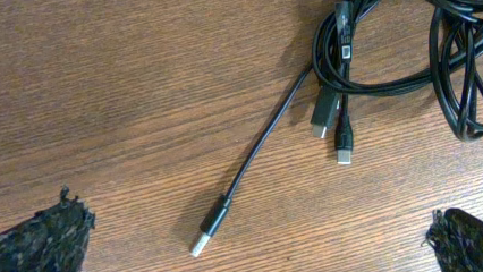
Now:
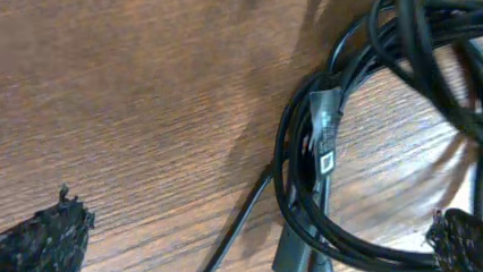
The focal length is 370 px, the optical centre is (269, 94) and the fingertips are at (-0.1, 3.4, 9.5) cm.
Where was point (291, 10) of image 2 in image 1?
out of view
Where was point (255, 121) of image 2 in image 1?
[299, 36]
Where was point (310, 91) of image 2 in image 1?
[335, 12]
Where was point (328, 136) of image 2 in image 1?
[346, 33]
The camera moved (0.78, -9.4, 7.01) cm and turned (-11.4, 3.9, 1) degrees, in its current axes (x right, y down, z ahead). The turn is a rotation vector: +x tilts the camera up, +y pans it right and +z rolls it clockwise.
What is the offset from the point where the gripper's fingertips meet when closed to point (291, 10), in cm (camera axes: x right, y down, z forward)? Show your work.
Match in image 1: out of view, so can't triangulate
Depth by eye ≈ 15.4 cm
Right of the camera = (x - centre x) · depth / focal length = (291 - 269) · 15.4 / 370 = 0.9 cm
Down from the camera = (y - centre y) · depth / focal length = (10 - 94) · 15.4 / 370 = -3.5 cm
Offset = (right, down, depth) - fingertips = (0.9, -3.5, 15.4) - (-0.1, 3.4, 9.5) = (1.0, -6.9, 5.9) cm
Between the fingers? no
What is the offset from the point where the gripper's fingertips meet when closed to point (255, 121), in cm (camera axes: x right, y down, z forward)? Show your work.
Match in image 1: (299, 36)
Lens distortion: small
Corrected for the turn = (299, 36) rotated by (11.4, -3.9, -1) degrees = (273, -43)
Disparity in y = -43 - 121 = -164 px
Pixels from centre = -43 - 94 = -137 px
Depth = (focal length · move down - pixels from centre · move ahead) / disparity = (370 · (-9.4) - (-137) · 7.01) / (-164) = (-3478 - (-960.37)) / (-164) = -2517.63 / (-164) = 15.4 cm
Right of the camera = (x - centre x) · depth / focal length = (255 - 269) · 15.4 / 370 = -0.6 cm
Down from the camera = (y - centre y) · depth / focal length = (121 - 94) · 15.4 / 370 = 1.1 cm
Offset = (right, down, depth) - fingertips = (-0.6, 1.1, 15.4) - (-0.1, 3.4, 9.5) = (-0.5, -2.3, 5.9) cm
Between the fingers? no
